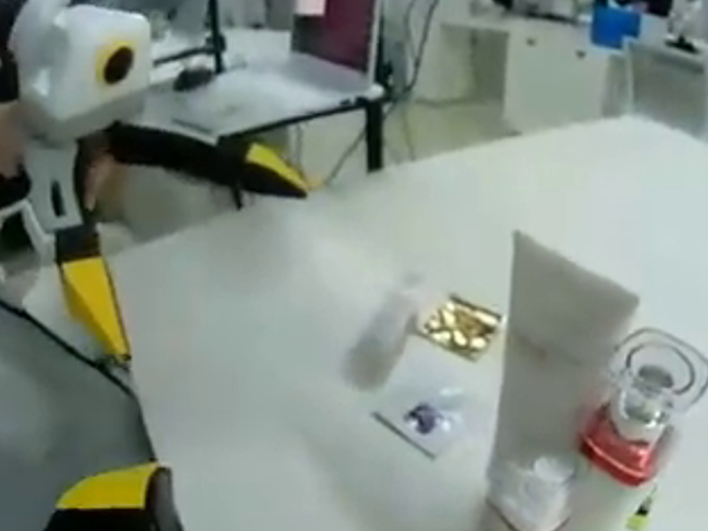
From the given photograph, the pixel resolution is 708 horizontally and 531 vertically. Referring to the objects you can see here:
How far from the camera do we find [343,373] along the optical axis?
0.391m

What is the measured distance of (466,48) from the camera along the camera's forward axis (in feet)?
11.144

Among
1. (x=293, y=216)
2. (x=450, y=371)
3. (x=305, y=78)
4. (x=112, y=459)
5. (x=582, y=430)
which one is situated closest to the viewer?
(x=582, y=430)

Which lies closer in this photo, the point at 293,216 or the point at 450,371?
the point at 450,371

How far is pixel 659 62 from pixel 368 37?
1649 millimetres

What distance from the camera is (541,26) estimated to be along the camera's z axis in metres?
3.063

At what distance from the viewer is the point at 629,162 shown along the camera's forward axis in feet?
2.476

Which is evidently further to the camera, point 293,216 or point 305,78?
point 305,78

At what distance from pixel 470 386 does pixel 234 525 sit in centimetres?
20.8

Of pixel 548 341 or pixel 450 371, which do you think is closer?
pixel 548 341

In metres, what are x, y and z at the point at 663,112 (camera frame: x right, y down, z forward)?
(1.270, -0.658, 1.640)

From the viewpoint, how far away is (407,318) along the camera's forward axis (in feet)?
1.332

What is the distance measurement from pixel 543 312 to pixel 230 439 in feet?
0.844

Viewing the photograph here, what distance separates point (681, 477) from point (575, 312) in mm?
211

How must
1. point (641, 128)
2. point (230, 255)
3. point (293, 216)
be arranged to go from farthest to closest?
1. point (641, 128)
2. point (293, 216)
3. point (230, 255)

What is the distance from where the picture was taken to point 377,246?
558mm

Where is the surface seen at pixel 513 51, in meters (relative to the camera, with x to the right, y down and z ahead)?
(0.979, -1.391, 2.753)

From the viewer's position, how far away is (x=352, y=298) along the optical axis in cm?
47.6

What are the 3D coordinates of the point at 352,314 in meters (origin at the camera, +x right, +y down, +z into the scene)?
(-0.002, 0.046, 0.455)

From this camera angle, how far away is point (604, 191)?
65.1cm

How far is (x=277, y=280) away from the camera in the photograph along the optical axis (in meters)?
0.514

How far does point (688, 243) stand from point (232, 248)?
1.903 feet

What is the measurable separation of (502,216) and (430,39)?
3295 millimetres
